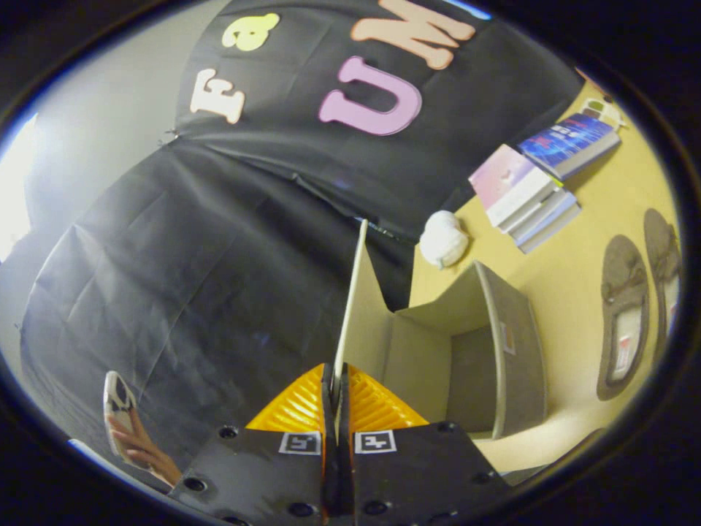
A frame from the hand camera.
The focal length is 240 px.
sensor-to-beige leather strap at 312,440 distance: Beige leather strap not found
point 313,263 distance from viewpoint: 30.4 inches
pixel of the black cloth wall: 215,241
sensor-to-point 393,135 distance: 27.8 inches
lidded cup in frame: No
